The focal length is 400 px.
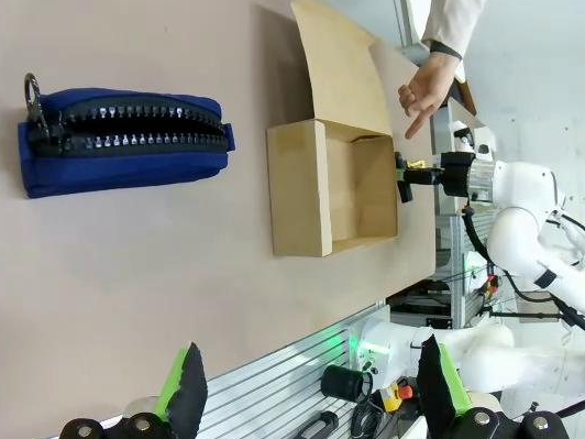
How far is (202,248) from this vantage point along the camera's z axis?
470 mm

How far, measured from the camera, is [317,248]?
519 millimetres

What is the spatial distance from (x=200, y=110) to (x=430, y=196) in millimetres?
856

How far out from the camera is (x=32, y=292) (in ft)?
1.015

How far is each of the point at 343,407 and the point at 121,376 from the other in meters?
0.741

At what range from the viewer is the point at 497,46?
9.183 feet

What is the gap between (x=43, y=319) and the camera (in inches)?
12.42

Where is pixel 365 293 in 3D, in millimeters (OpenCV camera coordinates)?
(145, 146, 772)

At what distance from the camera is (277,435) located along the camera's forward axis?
0.772 metres

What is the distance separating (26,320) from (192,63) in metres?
0.349

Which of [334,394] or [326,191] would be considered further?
[334,394]

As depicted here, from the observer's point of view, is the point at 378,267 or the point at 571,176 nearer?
the point at 378,267

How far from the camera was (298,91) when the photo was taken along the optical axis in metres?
0.620

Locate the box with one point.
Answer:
(335,188)

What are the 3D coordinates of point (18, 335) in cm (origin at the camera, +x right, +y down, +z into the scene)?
(-25.2, 10.4, 29.4)

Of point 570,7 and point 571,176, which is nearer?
point 570,7

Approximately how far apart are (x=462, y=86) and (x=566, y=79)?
3.024ft

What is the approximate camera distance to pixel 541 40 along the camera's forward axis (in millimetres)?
2461
